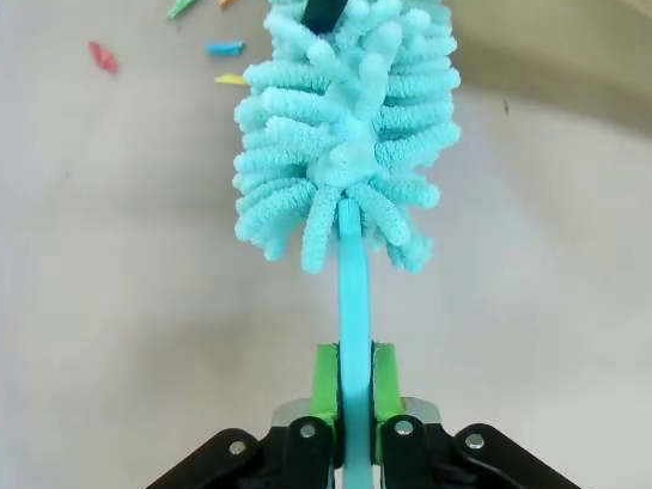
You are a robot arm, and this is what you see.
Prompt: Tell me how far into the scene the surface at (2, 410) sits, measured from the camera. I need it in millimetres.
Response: About 192 mm.

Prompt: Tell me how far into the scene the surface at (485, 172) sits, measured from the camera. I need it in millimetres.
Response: About 238 mm.

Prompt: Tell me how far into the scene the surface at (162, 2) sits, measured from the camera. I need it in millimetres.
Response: About 200 mm.

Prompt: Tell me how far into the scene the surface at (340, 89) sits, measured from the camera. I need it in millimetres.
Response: About 122 mm.

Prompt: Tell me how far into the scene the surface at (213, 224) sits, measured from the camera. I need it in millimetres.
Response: About 212 mm.

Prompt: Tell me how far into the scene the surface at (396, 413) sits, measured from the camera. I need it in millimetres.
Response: About 108 mm.

